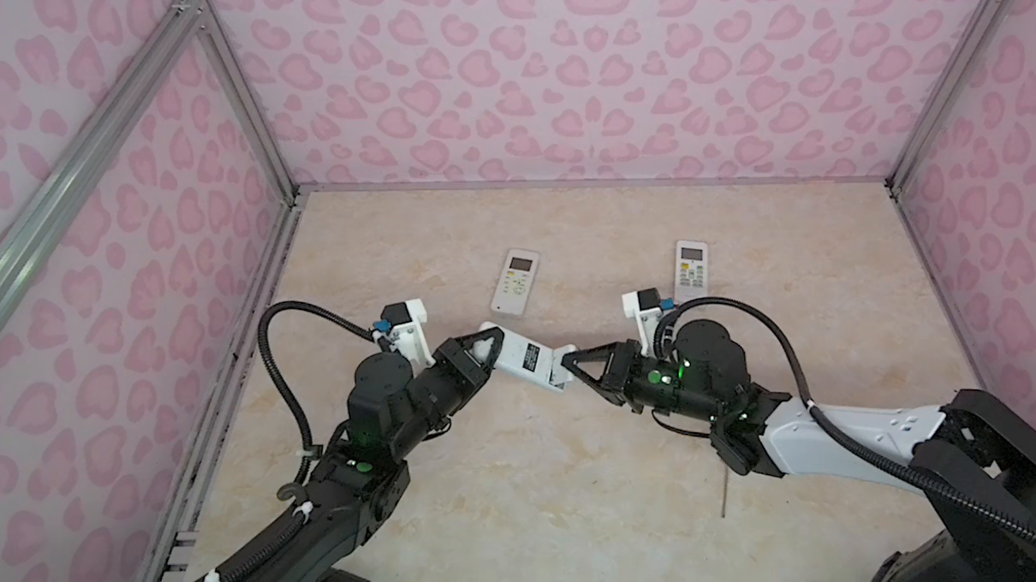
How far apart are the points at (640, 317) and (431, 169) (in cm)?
61.1
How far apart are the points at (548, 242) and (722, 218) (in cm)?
32.8
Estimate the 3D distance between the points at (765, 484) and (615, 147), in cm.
63.0
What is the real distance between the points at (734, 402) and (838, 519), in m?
0.32
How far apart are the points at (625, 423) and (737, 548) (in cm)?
21.4
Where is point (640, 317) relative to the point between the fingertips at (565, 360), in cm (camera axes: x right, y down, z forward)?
9.2, -5.7, -2.1
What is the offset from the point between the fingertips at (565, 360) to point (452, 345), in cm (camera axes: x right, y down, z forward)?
-13.1, -3.2, -7.6
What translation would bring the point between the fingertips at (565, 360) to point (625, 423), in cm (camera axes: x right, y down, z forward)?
8.8, 11.2, 11.6
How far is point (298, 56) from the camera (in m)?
1.04
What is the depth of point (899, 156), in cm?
122.5
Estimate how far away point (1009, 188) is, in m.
0.99
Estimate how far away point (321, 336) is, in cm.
102.0
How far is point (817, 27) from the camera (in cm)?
102.3
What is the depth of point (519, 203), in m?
1.20
